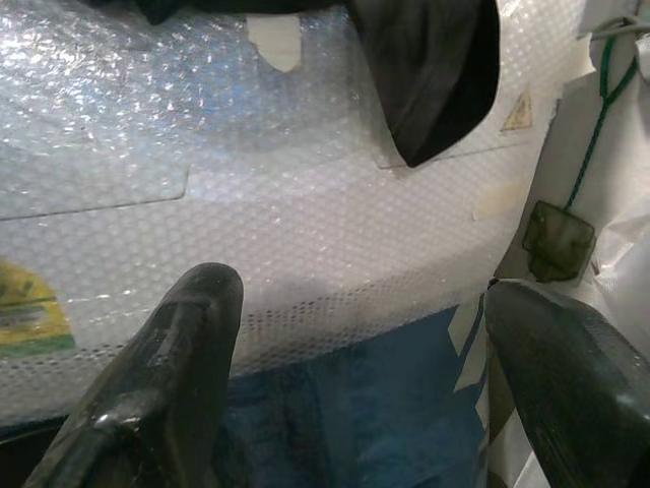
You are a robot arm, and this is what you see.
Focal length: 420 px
| the point at <170, 32> distance from lens | 23.6 cm |
| camera depth of the point at <318, 108> | 28.3 cm |
| the point at <502, 287> camera depth | 9.5 cm |
| point-to-point distance the point at <246, 92>–the point at <318, 108> | 5.1 cm |
| the point at <96, 367> z distance from camera | 30.5 cm |
| the point at <246, 92> depth from viewpoint | 26.0 cm |
| depth at the point at <34, 292> | 26.3 cm |
| the point at <436, 125> distance to camera | 29.0 cm |
